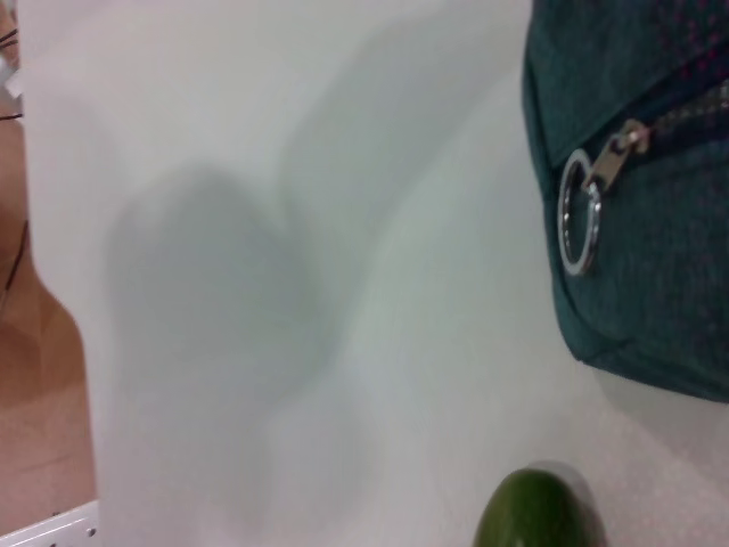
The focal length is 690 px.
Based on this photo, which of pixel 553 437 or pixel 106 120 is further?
pixel 106 120

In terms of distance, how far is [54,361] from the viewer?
1.489 m

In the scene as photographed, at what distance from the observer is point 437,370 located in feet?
0.943

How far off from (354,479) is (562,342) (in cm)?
10.1

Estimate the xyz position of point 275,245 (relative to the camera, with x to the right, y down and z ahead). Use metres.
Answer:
(-0.047, -0.015, 0.330)

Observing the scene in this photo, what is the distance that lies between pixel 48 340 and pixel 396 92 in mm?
1393

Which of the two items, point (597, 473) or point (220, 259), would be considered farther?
point (220, 259)

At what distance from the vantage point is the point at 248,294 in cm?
32.8

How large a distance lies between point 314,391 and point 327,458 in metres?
0.029

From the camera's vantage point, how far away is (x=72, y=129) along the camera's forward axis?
0.383 m

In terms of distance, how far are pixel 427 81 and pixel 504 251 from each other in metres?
0.091

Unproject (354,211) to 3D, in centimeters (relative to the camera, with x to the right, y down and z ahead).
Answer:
(-0.8, -3.0, 32.1)

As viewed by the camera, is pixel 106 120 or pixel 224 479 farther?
pixel 106 120

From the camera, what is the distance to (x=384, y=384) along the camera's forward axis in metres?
0.296

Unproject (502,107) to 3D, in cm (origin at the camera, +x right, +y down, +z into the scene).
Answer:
(5.8, -7.5, 30.9)

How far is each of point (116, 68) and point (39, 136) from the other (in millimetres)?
57

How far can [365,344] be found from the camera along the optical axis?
0.305 metres

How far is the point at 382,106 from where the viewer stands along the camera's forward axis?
33.0 centimetres

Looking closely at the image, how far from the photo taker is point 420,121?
32.0 centimetres

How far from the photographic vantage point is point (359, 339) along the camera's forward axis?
1.006 feet

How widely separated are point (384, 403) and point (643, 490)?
10.4 cm
